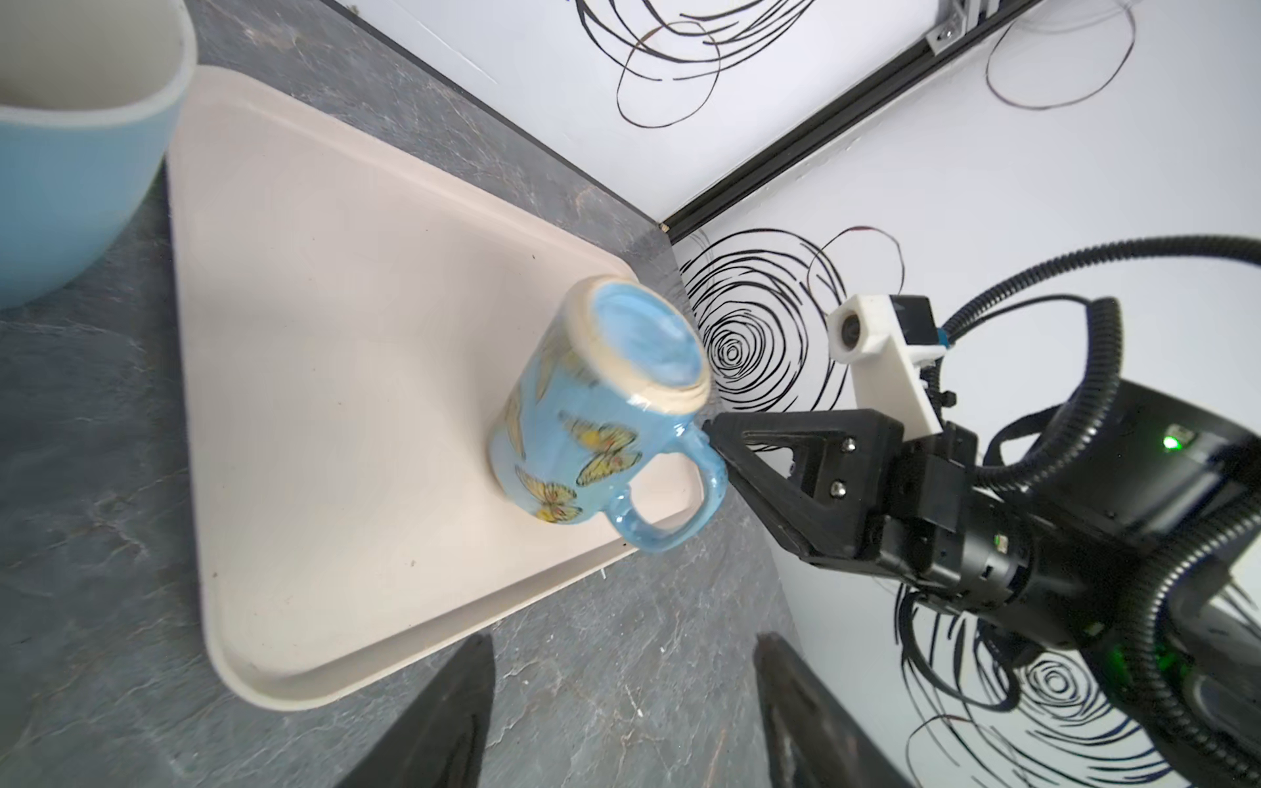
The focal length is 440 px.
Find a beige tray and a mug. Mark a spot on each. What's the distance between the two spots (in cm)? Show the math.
Beige tray: at (370, 288), depth ≈ 24.2 cm
Mug: at (611, 392), depth ≈ 18.6 cm
Gap across the image ≈ 14.5 cm
Depth gap = 24.2 - 18.6 = 5.6 cm
Distance = sqrt(gap across the image^2 + depth gap^2) = sqrt(14.5^2 + 5.6^2) = 15.5 cm
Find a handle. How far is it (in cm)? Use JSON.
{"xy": [711, 471], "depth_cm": 21.7}
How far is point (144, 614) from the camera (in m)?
0.142
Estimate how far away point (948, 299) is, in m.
0.531
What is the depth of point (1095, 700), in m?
0.458
